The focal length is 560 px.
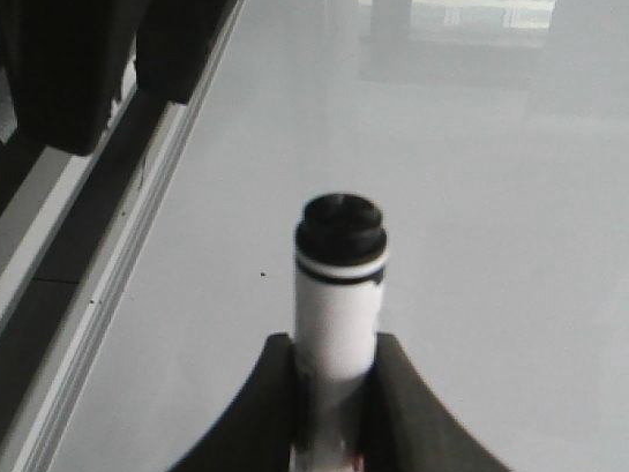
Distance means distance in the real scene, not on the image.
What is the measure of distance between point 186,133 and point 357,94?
0.374 feet

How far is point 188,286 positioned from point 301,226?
211 millimetres

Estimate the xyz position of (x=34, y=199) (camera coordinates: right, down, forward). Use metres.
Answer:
(-0.146, -0.019, 0.303)

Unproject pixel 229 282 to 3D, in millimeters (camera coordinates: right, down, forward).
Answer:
(-43, 23, 287)

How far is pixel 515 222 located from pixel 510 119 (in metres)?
0.085

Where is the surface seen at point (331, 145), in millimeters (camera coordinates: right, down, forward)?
(11, -55, 343)

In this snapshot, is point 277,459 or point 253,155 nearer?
point 277,459

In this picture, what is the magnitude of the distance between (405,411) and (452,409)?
169mm

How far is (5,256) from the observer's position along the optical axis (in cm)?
28.1

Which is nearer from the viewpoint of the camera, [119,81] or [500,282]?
[119,81]

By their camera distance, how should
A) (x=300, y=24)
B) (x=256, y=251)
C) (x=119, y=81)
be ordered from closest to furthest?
1. (x=119, y=81)
2. (x=256, y=251)
3. (x=300, y=24)

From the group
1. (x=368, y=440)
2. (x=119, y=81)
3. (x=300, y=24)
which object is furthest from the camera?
(x=300, y=24)

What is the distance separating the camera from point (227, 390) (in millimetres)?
251

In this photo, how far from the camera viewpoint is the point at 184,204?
0.317 metres

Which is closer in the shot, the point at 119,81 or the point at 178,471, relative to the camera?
the point at 178,471

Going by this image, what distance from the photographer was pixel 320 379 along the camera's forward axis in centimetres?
9.4

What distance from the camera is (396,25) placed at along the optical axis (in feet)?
1.367

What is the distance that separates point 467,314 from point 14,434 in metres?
0.200

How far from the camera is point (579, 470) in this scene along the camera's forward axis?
221 millimetres

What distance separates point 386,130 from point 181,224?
136mm

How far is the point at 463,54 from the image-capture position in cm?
39.2

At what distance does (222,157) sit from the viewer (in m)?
0.338

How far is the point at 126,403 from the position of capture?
0.252m
